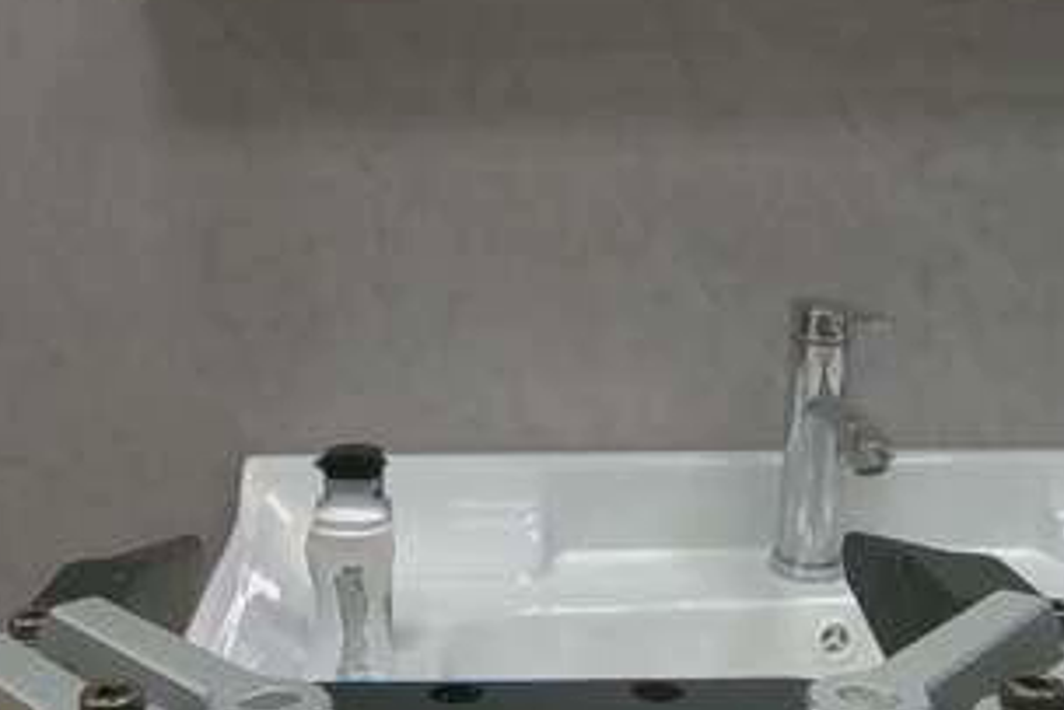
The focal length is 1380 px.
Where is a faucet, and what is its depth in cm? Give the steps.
Position in the image: (817, 445)
Opposite edges: (825, 578), (848, 306)
Size in the image = √((848 - 825)² + (578 - 306)²) = 273 px
True size ≈ 19.1 cm
Depth = focal length × true size / size in the image = 1380 × 19.1 / 273 = 96.5 cm
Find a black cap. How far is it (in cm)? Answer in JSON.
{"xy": [351, 463], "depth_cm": 66.7}
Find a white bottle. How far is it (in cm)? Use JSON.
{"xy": [351, 533], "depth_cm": 65.9}
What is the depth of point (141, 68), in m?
0.974
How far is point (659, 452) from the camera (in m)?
1.011
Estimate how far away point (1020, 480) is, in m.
0.999
